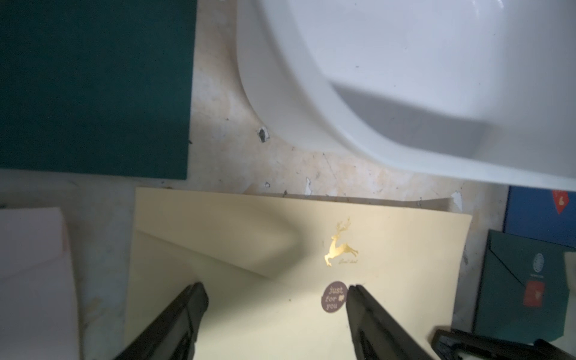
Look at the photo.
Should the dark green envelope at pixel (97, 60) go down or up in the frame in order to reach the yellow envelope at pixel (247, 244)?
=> Down
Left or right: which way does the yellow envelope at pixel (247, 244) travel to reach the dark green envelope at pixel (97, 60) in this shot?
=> Left
